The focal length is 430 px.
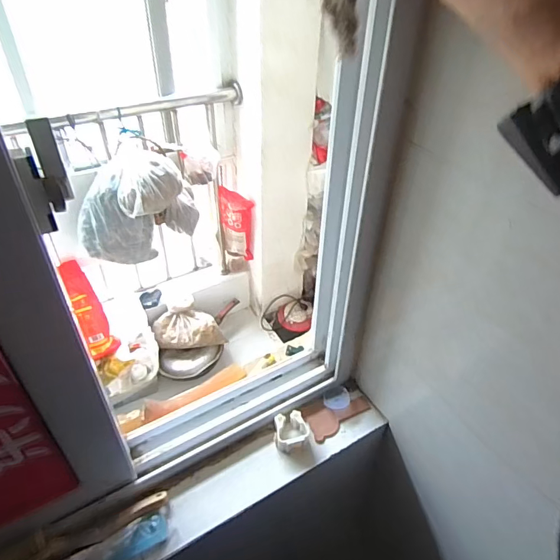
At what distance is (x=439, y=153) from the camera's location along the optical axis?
0.443 metres

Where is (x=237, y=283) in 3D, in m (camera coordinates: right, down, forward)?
(-0.212, 0.006, 2.257)

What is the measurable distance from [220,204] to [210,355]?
68.2cm

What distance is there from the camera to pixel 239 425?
71.6 centimetres

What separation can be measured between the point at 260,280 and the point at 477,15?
75.71 inches

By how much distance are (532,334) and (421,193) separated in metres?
0.186

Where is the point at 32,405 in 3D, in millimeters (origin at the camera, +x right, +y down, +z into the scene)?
(-261, 130, 476)

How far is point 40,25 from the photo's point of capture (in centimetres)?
131.7

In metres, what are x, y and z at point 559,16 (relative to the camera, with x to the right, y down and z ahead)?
(0.156, -0.147, 0.227)

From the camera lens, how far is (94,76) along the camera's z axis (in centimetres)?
143.8

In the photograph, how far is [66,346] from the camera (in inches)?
16.97

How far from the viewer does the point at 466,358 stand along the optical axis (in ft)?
1.737

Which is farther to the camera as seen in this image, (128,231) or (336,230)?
(128,231)

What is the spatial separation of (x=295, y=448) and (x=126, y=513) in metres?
0.247

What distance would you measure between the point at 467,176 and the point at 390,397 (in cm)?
40.3

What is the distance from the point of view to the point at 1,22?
1257 millimetres

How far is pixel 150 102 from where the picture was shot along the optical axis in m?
1.536

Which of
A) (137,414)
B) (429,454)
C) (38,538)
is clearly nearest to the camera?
(38,538)

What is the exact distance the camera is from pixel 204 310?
2.117 m

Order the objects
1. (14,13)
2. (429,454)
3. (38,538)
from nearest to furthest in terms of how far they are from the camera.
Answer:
(38,538) → (429,454) → (14,13)

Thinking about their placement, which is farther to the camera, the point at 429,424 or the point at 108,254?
the point at 108,254

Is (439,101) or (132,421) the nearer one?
(439,101)

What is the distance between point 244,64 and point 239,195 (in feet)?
1.806
